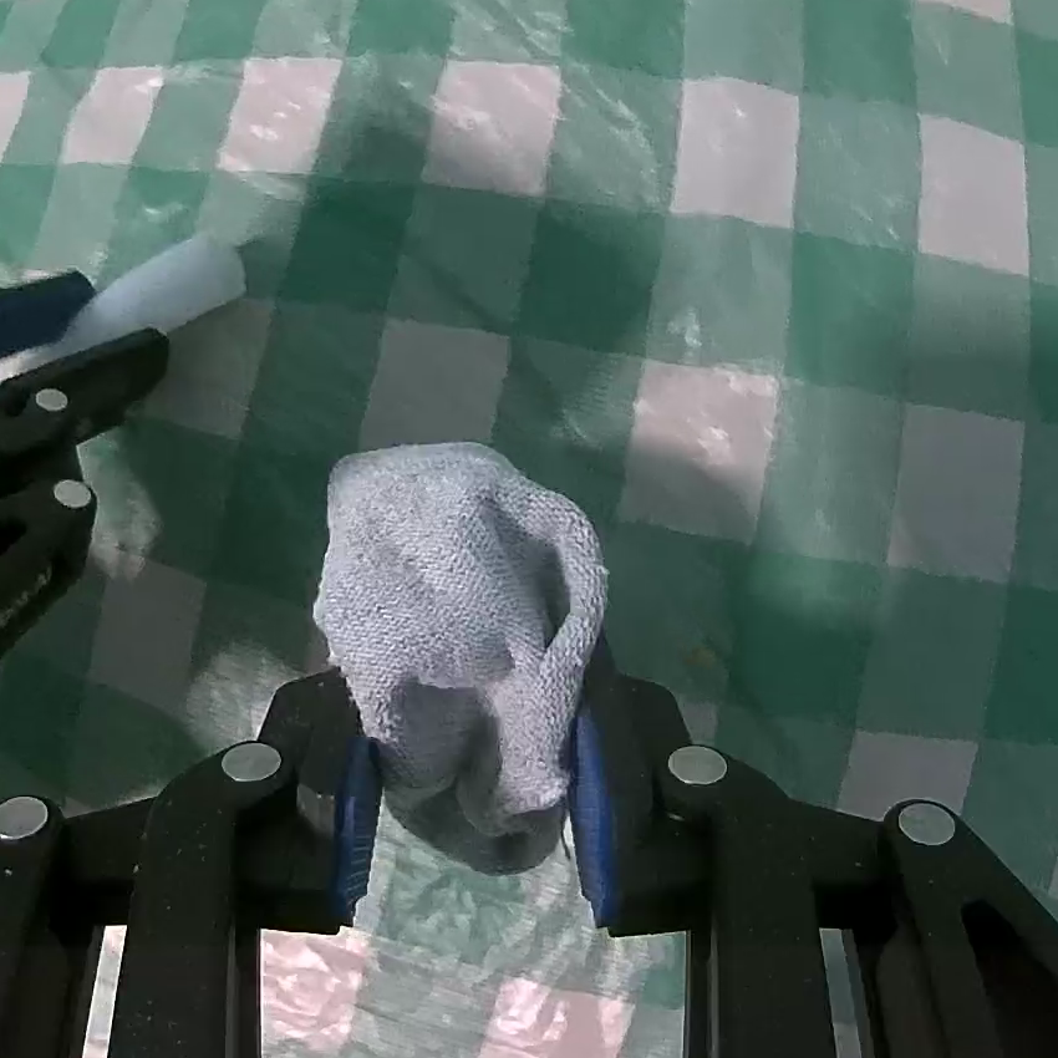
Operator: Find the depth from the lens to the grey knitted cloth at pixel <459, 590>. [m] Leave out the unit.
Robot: 0.09
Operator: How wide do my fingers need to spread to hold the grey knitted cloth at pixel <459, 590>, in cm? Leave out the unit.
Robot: 3
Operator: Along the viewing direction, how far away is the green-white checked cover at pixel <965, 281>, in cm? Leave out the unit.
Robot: 15
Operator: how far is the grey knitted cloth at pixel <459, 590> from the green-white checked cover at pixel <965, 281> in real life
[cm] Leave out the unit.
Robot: 14
